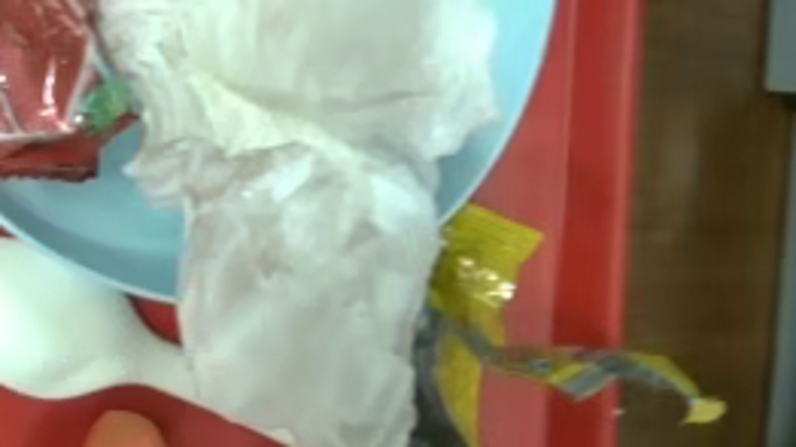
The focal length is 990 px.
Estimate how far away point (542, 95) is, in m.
0.299
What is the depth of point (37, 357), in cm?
22.1
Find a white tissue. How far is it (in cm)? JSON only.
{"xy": [293, 13], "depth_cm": 20.0}
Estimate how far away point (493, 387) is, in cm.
30.5
